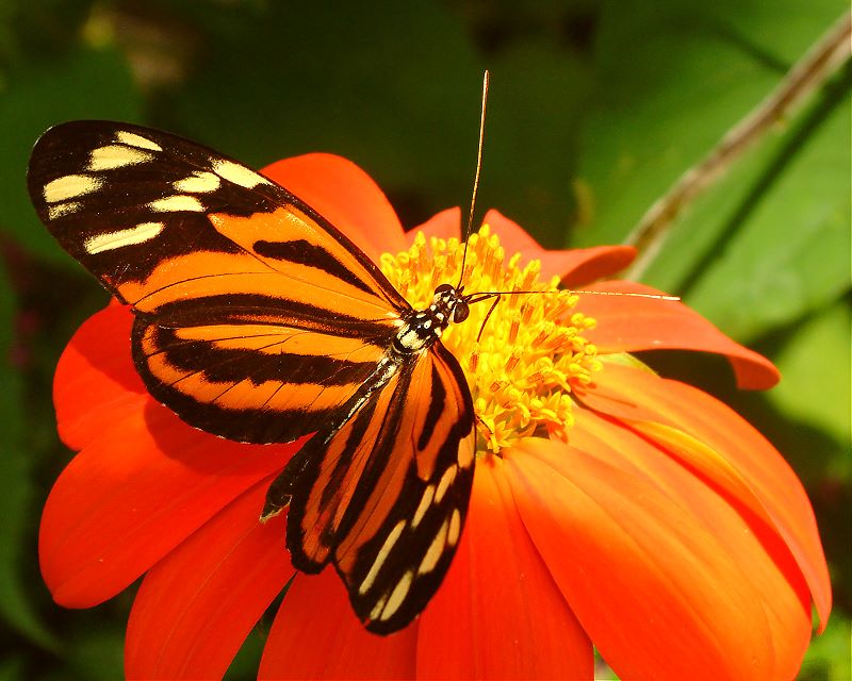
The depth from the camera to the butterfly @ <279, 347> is 0.114 m.
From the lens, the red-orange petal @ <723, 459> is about 0.115 m away.
